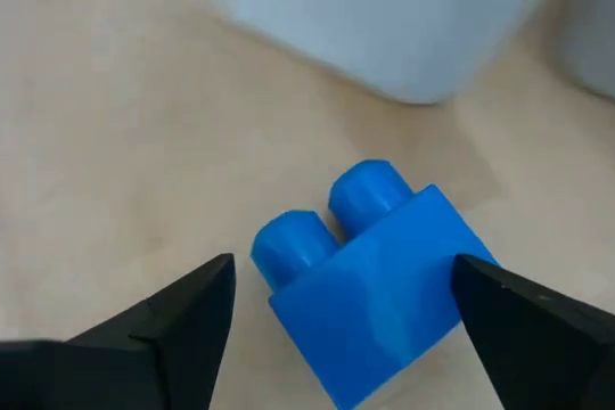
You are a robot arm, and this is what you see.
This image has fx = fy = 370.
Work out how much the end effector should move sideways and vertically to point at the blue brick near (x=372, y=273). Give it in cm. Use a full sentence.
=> For the TCP to aim directly at the blue brick near (x=372, y=273), the required in-plane correction is 0.7 cm right and 0.0 cm down.
